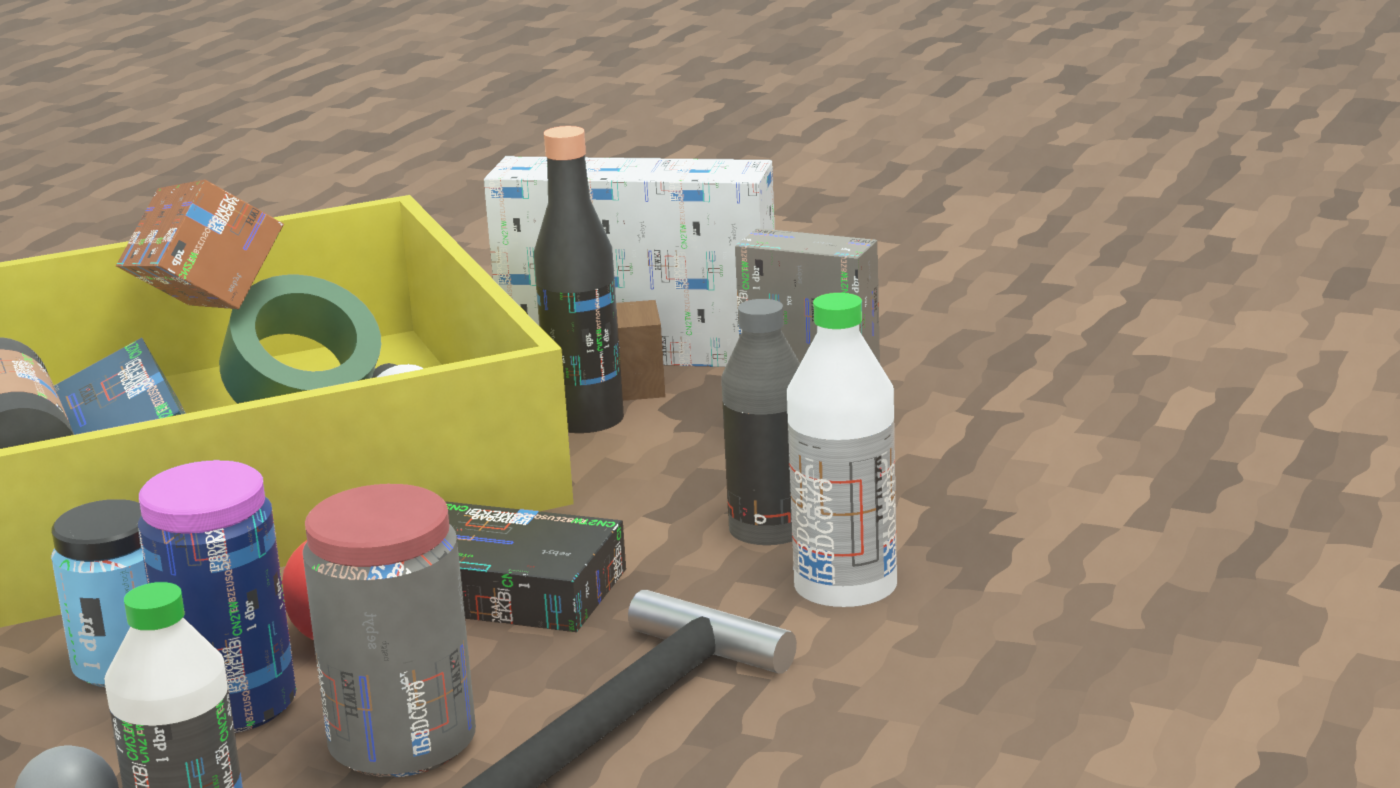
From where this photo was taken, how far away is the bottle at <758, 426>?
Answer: Approximately 154 centimeters.
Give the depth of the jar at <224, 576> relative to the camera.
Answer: 133 centimeters.
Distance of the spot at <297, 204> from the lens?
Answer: Depth: 233 centimeters.
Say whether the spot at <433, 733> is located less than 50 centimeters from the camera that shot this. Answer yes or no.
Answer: No.
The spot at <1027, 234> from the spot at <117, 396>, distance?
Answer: ~88 centimeters
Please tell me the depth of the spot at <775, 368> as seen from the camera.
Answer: It's 153 centimeters away.
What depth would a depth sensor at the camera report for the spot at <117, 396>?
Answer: Around 167 centimeters.
